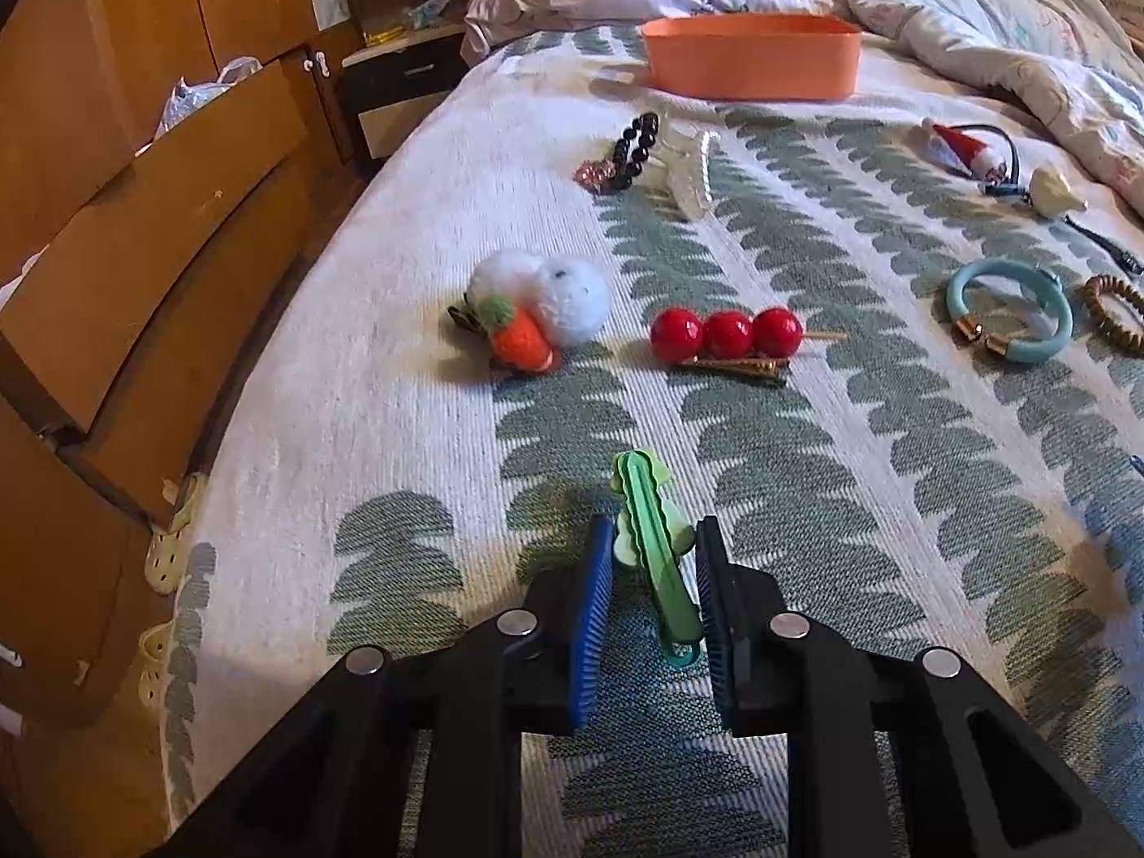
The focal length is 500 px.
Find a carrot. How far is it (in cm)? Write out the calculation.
Location: (515, 335)
Edges: (489, 297), (537, 372)
Span in the image = sqrt((537 - 489)^2 + (372 - 297)^2) = 89 px
Real span: about 3.0 cm
Depth = focal length * real span / span in the image = 500 * 3.0 / 89 = 16.9 cm
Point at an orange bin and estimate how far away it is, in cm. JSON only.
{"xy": [709, 57], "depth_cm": 34.3}
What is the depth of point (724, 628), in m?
0.076
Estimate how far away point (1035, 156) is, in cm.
31.4
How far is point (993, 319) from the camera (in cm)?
18.9
